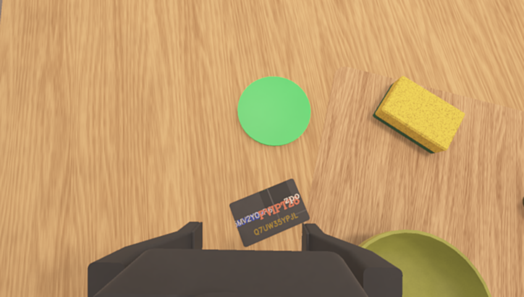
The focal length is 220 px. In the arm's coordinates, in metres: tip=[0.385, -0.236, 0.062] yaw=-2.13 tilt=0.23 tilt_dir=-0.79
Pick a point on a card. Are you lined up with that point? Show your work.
Card: at (269, 212)
Spot straight below the gripper: (252, 221)
Error right in the picture ≈ 0.020 m
Error up in the picture ≈ 0.010 m
Picture right, in the arm's axes = (cos(yaw), sin(yaw)) = (cos(-2.13), sin(-2.13)) = (-0.531, -0.848)
Picture up, in the arm's axes = (-sin(yaw), cos(yaw)) = (0.848, -0.531)
Move = error right · picture right + error up · picture up = 0.020 · (-0.531, -0.848) + 0.010 · (0.848, -0.531) = (-0.002, -0.022) m
Target = tip + move = (0.385, -0.236) + (-0.002, -0.022) = (0.383, -0.258) m
Length of the move = √((-0.002)² + (-0.022)²) = 0.022 m
Lined up (within 0.02 m)? 0.022 ≥ 0.02, so no
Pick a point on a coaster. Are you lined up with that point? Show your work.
Coaster: at (274, 111)
Spot straight below the gripper: (252, 221)
Error right in the picture ≈ 0.025 m
Error up in the picture ≈ 0.139 m
Picture right, in the arm's axes = (cos(yaw), sin(yaw)) = (cos(-2.13), sin(-2.13)) = (-0.531, -0.848)
Picture up, in the arm's axes = (-sin(yaw), cos(yaw)) = (0.848, -0.531)
Move = error right · picture right + error up · picture up = 0.025 · (-0.531, -0.848) + 0.139 · (0.848, -0.531) = (0.105, -0.095) m
Target = tip + move = (0.385, -0.236) + (0.105, -0.095) = (0.490, -0.331) m
Length of the move = √(0.105² + (-0.095)²) = 0.142 m
Lined up (within 0.02 m)? 0.142 ≥ 0.02, so no
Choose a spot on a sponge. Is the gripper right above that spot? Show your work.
Sponge: at (419, 116)
Spot straight below the gripper: (252, 221)
Error right in the picture ≈ 0.204 m
Error up in the picture ≈ 0.130 m
Picture right, in the arm's axes = (cos(yaw), sin(yaw)) = (cos(-2.13), sin(-2.13)) = (-0.531, -0.848)
Picture up, in the arm's axes = (-sin(yaw), cos(yaw)) = (0.848, -0.531)
Move = error right · picture right + error up · picture up = 0.204 · (-0.531, -0.848) + 0.130 · (0.848, -0.531) = (0.002, -0.242) m
Target = tip + move = (0.385, -0.236) + (0.002, -0.242) = (0.387, -0.478) m
Length of the move = √(0.002² + (-0.242)²) = 0.242 m
Lined up (within 0.02 m)? 0.242 ≥ 0.02, so no
